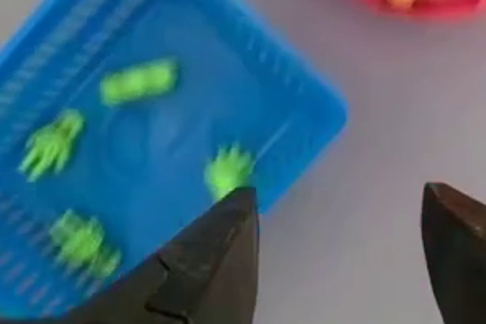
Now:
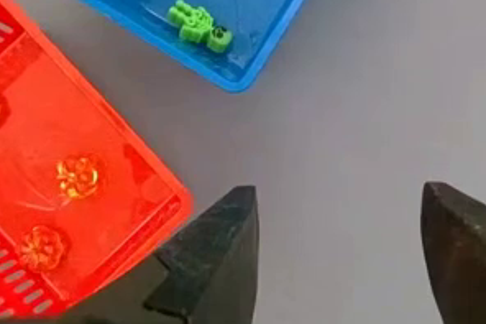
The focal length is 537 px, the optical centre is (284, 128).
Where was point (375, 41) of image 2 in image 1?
[276, 290]
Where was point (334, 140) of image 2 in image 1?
out of view
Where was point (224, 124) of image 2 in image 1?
out of view
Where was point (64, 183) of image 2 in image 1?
out of view
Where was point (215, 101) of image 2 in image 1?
hidden
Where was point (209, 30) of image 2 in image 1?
[92, 256]
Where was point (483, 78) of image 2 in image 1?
out of view
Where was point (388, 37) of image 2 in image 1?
[292, 288]
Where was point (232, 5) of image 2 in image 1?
[127, 221]
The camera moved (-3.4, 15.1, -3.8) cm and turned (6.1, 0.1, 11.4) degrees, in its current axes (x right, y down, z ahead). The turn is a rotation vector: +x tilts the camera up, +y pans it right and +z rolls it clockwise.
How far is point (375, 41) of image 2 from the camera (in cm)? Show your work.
In image 1: (276, 290)
Lens distortion: small
Without the rotation = (276, 290) rotated by (-6.1, -0.1, -11.4) degrees = (314, 353)
Parallax in y = 353 - 41 = 312 px
Pixels from centre = 353 - 128 = 225 px
Depth = (focal length * move down - pixels from centre * move ahead) / parallax = (537 * 15.1 - 225 * (-3.8)) / 312 = (8108.7 - (-855)) / 312 = 8963.7 / 312 = 28.7 cm
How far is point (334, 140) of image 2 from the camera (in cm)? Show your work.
In image 1: out of view, so can't triangulate
Depth ~ 28.4 cm
